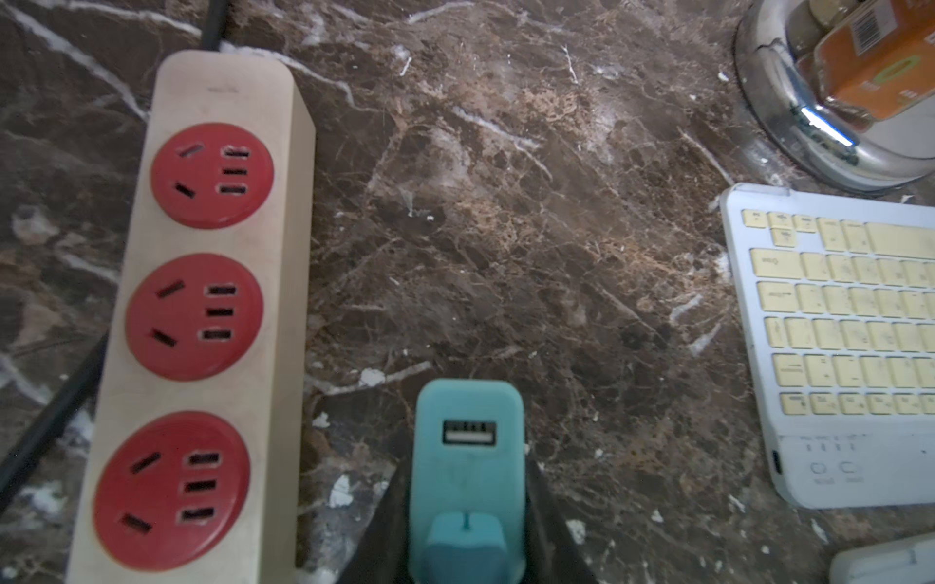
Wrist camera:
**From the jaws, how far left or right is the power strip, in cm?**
7.5 centimeters to the left

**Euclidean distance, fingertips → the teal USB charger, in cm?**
2.7 centimeters

